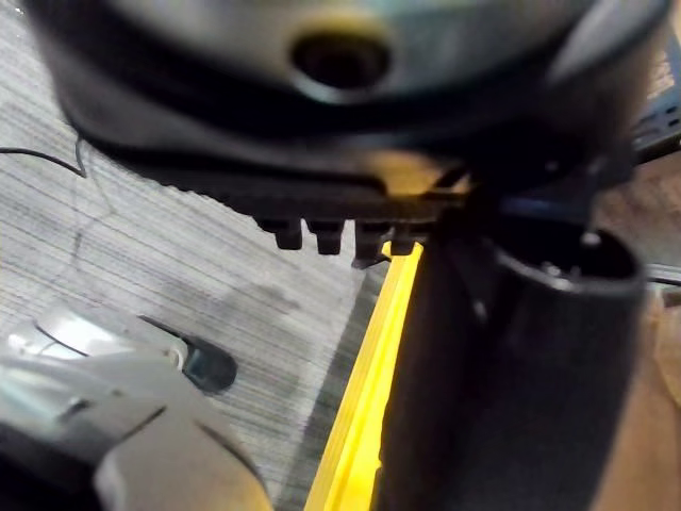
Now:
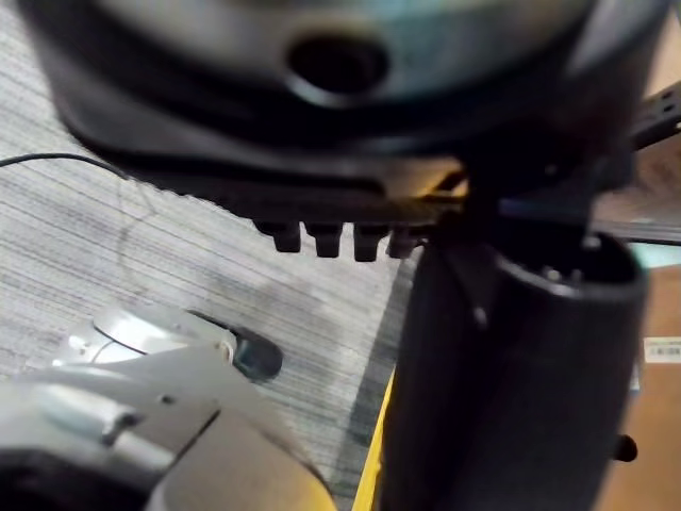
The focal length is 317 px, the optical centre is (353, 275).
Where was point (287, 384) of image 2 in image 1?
[240, 397]
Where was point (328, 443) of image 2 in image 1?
[279, 458]
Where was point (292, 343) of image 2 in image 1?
[248, 354]
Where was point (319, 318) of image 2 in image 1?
[279, 329]
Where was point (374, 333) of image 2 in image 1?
[334, 346]
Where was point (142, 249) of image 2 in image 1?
[92, 249]
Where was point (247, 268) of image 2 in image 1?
[206, 275]
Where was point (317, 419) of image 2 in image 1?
[270, 434]
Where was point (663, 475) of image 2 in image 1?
hidden
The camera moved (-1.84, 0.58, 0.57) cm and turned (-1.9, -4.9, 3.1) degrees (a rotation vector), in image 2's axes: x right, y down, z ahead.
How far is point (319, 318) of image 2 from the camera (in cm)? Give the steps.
Same point in image 1: (279, 329)
Lens distortion: small
Corrected for the turn = (279, 329) rotated by (1.9, 4.9, -3.1) degrees = (310, 321)
Shift in x = 310 − 319 = -9 px, too small to triangulate
Depth ≈ 62.3 cm
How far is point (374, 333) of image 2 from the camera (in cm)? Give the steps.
Same point in image 1: (334, 346)
Lens distortion: small
Corrected for the turn = (334, 346) rotated by (1.9, 4.9, -3.1) degrees = (365, 335)
Shift in x = 365 − 374 = -9 px, too small to triangulate
Depth ≈ 67.3 cm
